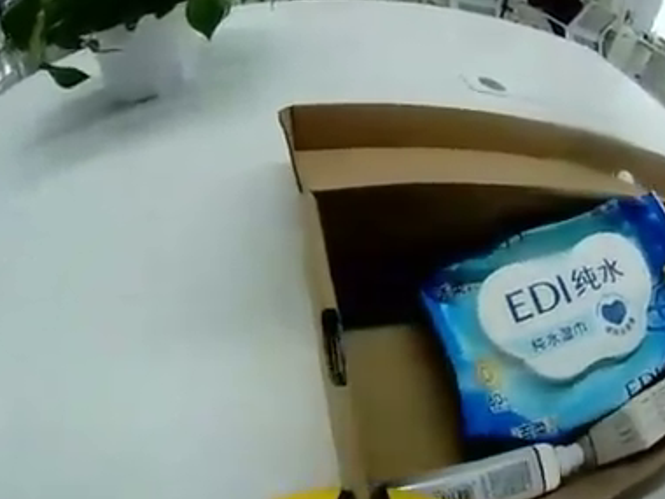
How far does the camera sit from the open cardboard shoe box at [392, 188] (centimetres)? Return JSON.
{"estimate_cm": 17.0}
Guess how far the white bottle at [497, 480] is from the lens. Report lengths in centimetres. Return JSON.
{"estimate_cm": 13.3}
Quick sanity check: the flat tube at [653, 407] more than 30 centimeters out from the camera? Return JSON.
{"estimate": false}
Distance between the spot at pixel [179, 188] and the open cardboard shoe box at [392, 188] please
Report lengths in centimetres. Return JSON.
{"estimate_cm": 21.7}
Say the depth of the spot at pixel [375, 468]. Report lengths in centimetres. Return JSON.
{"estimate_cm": 16.1}
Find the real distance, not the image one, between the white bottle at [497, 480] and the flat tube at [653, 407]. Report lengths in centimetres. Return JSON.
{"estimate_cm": 9.3}
